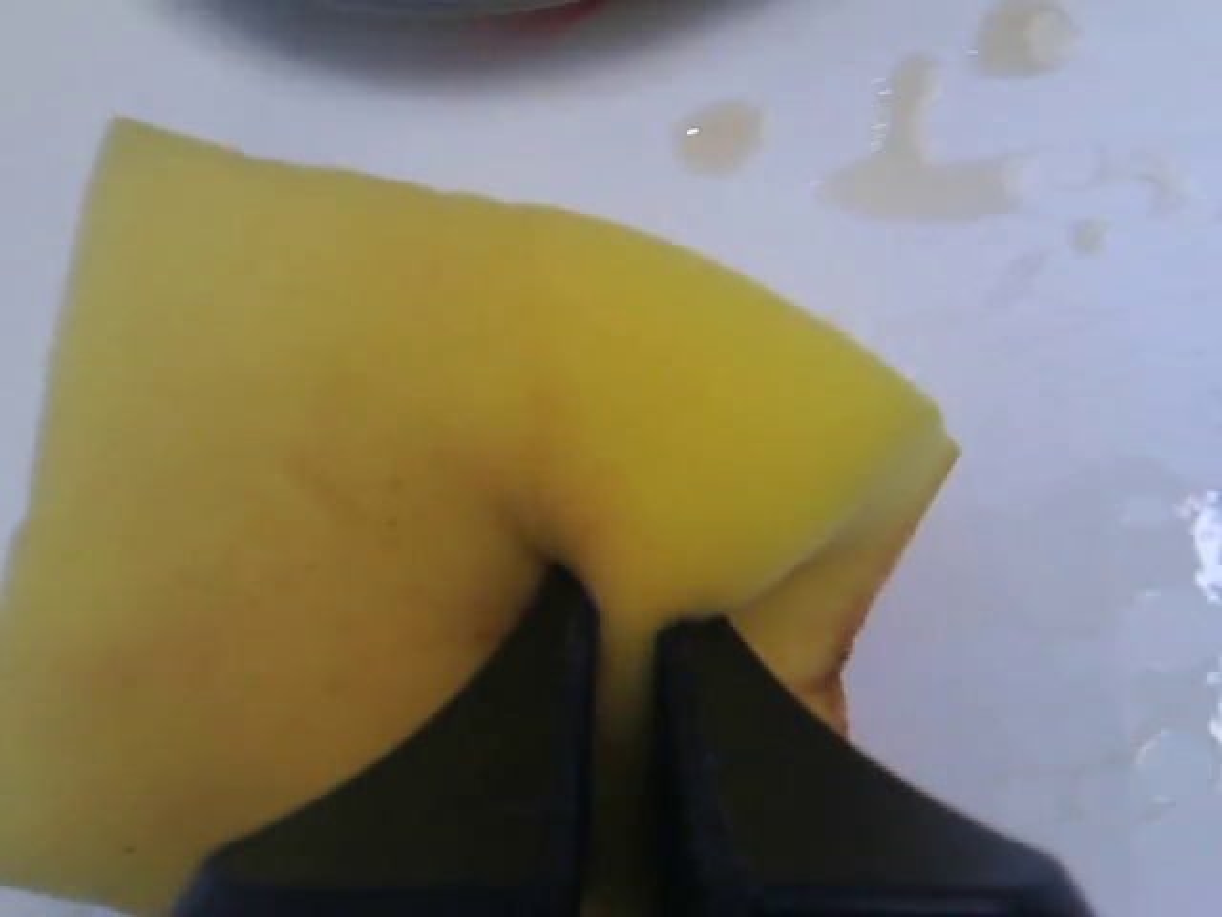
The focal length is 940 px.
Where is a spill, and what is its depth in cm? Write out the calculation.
Location: (718, 138)
Edges: (674, 138), (760, 138)
Size in the image = 760 - 674 = 86 px
True size ≈ 1.6 cm
Distance = focal length · true size / size in the image = 940 · 1.6 / 86 = 17.5 cm
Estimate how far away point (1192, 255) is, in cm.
15.3
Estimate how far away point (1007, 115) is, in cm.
16.3
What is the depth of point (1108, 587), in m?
0.151
